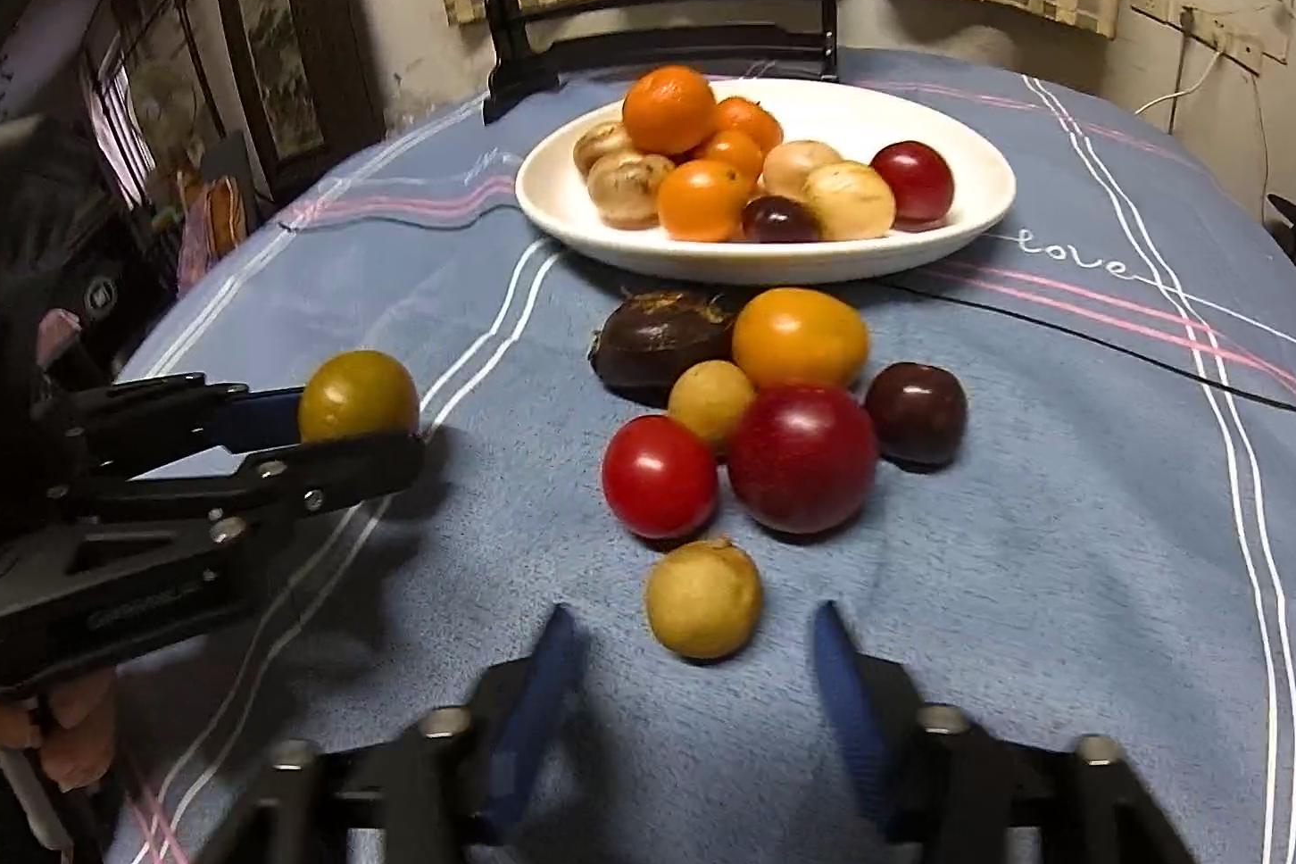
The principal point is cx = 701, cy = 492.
<question>How many inches is the red apple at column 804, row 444 from the camera along each axis? The axes are x right, y down, z forward; give signed x, y, z.</question>
<answer>(1.0, -0.3, 4.9)</answer>
